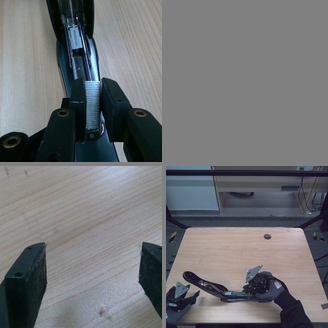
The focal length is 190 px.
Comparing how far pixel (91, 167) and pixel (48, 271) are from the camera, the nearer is pixel (48, 271).
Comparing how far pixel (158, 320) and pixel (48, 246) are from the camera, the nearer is pixel (158, 320).
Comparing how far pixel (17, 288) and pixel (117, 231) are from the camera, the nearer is pixel (17, 288).
